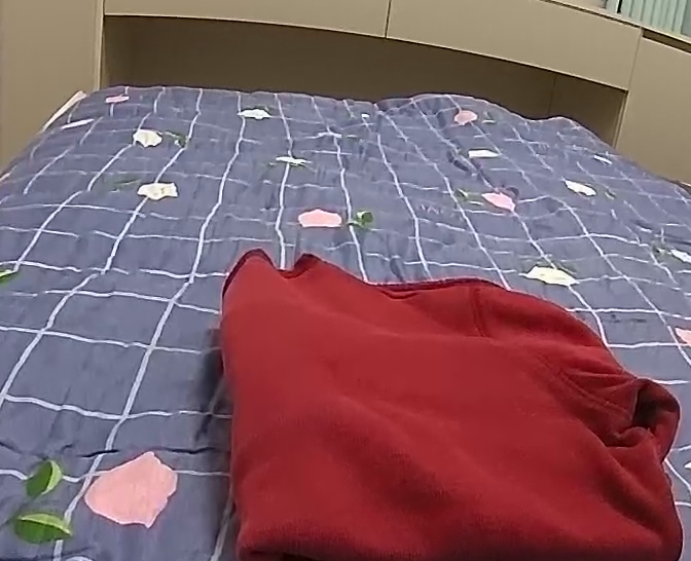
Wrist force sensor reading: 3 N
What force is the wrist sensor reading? The wrist force sensor reads 3 N.
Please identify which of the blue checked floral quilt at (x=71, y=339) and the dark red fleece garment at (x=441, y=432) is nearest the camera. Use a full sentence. Comparing how far the blue checked floral quilt at (x=71, y=339) and the dark red fleece garment at (x=441, y=432) are from the camera, the nearer is the dark red fleece garment.
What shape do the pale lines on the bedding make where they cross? Rough squares
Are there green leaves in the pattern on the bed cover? Yes, there are
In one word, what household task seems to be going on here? Folding
